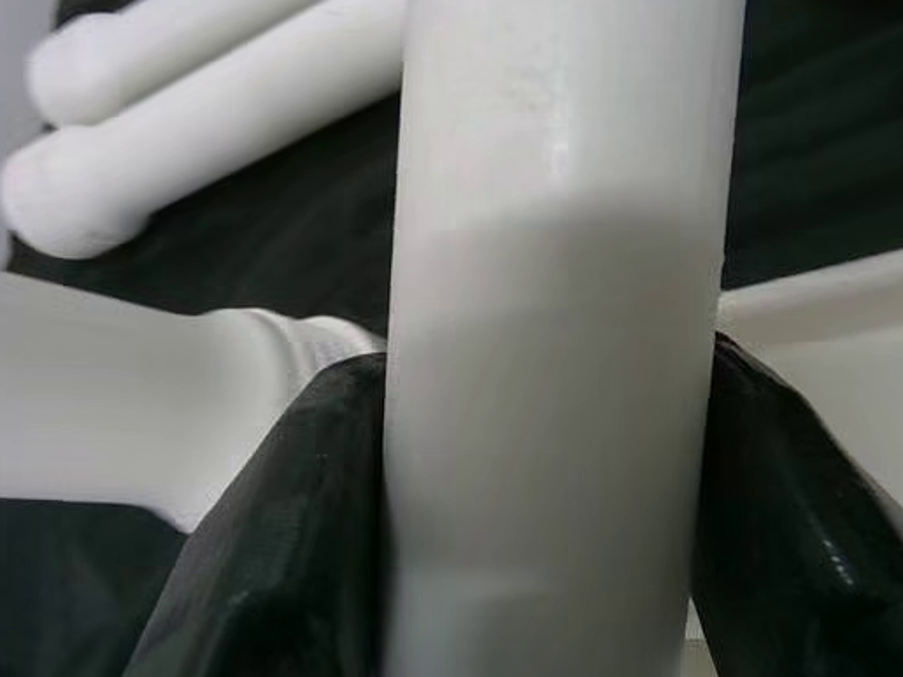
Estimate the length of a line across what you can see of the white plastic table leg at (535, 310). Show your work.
True span ≈ 3.3 cm
Endpoints: (394, 301), (712, 323)
Apparent span = √((712 - 394)² + (323 - 301)²) = 319 px
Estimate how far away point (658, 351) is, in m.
0.07
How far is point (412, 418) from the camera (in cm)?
7.2
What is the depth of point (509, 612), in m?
0.07
